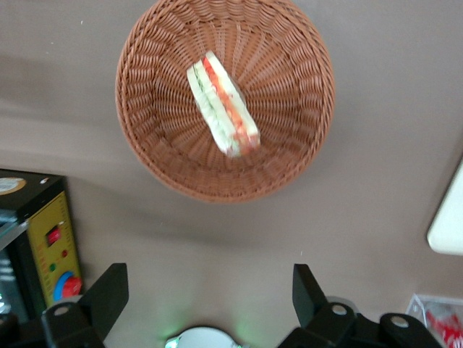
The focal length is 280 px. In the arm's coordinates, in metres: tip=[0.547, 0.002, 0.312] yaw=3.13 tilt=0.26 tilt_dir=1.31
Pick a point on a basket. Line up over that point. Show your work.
Basket: at (265, 43)
Where the gripper would land: (237, 132)
Offset right in the image ≈ 0.041 m
Offset up in the image ≈ 0.128 m
Image right, in the arm's axes = (cos(yaw), sin(yaw)) = (cos(3.13), sin(3.13)) = (-1.000, 0.012)
Image up, in the arm's axes = (-sin(yaw), cos(yaw)) = (-0.012, -1.000)
Move = offset right · image right + offset up · image up = 0.041 · (-1.000, 0.012) + 0.128 · (-0.012, -1.000) = (-0.043, -0.128) m
New position = tip + move = (0.547, 0.002) + (-0.043, -0.128) = (0.504, -0.126) m
Length of the move = √((-0.043)² + (-0.128)²) = 0.135 m
Lined up already (within 0.02 m)? 0.135 ≥ 0.02, so no
